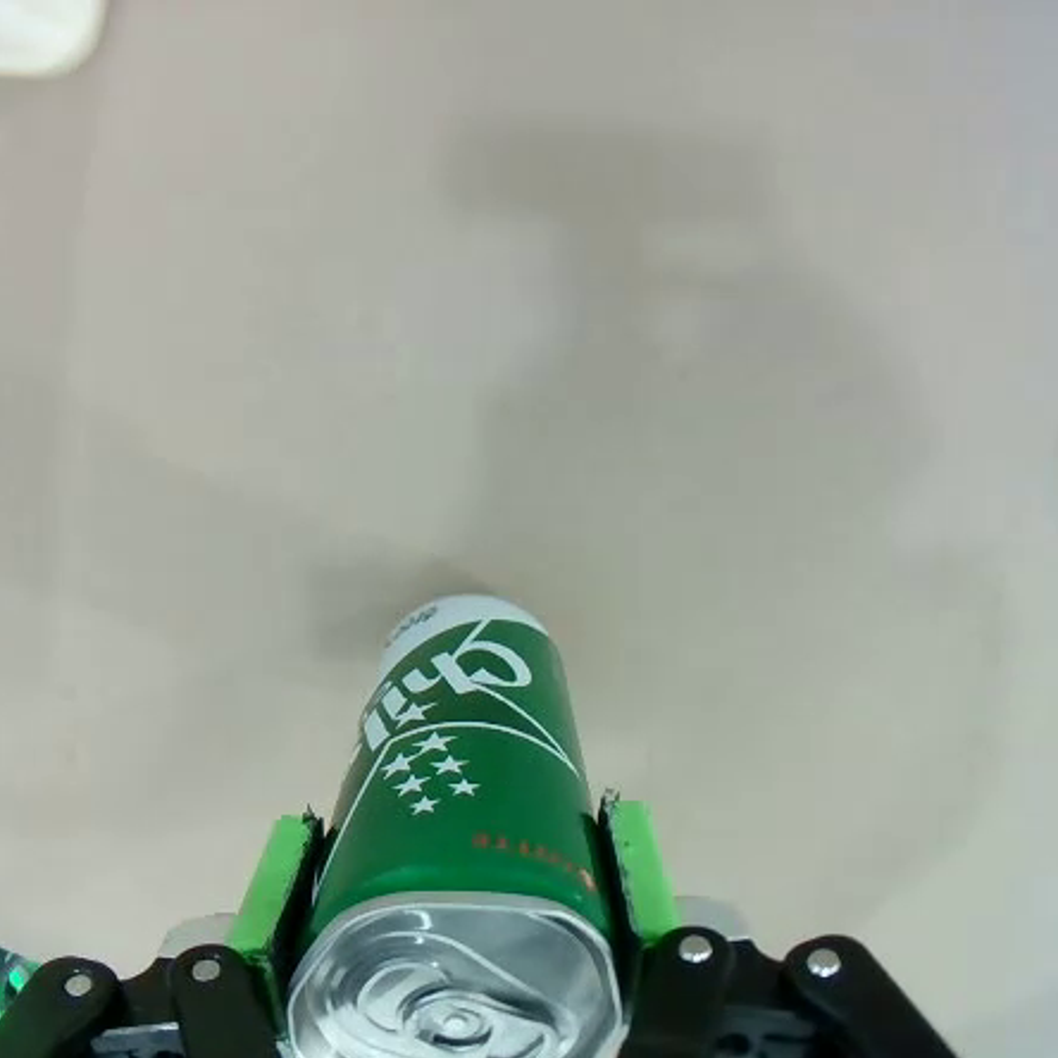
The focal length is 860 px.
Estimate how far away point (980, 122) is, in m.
0.175
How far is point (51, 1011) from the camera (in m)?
0.090
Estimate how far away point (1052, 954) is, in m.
0.281
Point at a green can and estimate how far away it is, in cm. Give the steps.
Location: (470, 787)
Opposite edges: (330, 853), (599, 853)
Apparent span = 599 - 330 = 269 px
True span ≈ 3.9 cm
Distance from the camera = focal length · true span / apparent span = 860 · 3.9 / 269 = 12.5 cm
